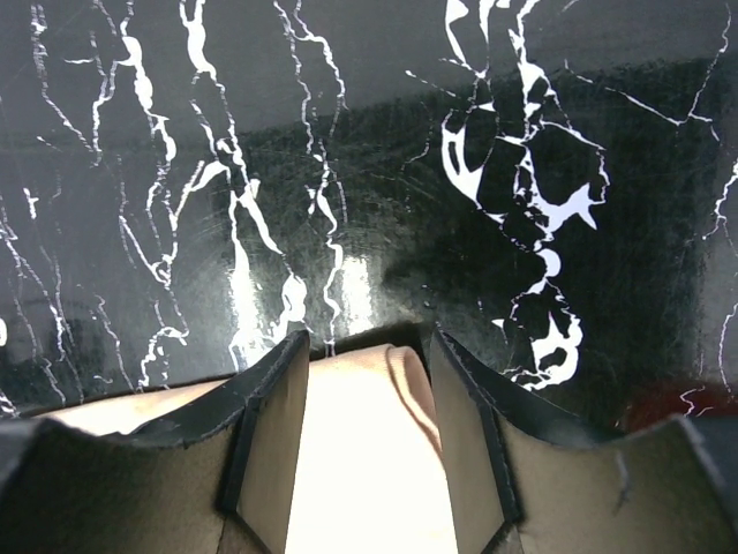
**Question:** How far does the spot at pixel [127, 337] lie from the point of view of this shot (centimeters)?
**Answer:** Estimated at 23.8 centimeters.

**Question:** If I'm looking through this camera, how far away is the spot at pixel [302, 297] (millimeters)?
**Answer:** About 193 millimeters from the camera.

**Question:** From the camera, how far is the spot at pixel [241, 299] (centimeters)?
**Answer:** Close to 20.5 centimeters.

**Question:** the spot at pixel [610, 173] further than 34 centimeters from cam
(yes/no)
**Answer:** No.

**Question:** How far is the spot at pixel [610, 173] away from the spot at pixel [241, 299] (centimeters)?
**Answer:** Around 15.4 centimeters, point to point.

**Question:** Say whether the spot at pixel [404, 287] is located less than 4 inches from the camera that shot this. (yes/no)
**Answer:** No.

